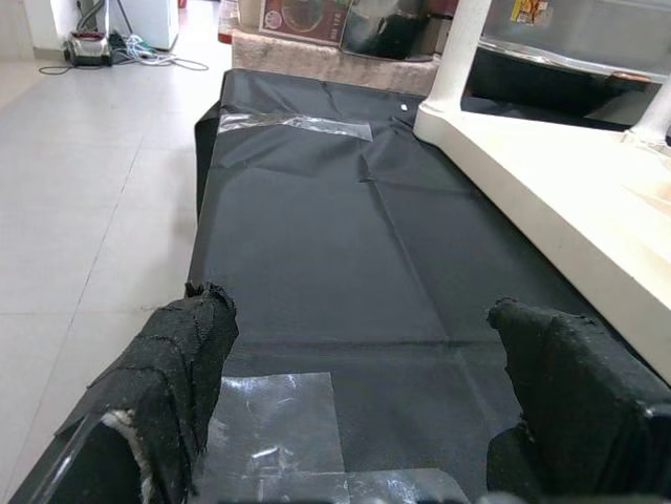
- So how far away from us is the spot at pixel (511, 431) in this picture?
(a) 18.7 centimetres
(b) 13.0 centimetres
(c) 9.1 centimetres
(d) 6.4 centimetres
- (c)
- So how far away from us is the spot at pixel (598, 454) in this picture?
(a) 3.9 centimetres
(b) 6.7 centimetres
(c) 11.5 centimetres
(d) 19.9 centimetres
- (b)
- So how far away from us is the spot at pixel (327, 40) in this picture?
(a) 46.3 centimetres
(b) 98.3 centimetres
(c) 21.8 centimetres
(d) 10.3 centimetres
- (b)
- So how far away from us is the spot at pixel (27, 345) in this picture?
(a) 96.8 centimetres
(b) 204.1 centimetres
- (a)
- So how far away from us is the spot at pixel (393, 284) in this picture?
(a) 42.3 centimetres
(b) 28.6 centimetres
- (b)
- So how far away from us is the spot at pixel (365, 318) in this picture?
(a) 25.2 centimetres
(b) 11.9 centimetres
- (a)
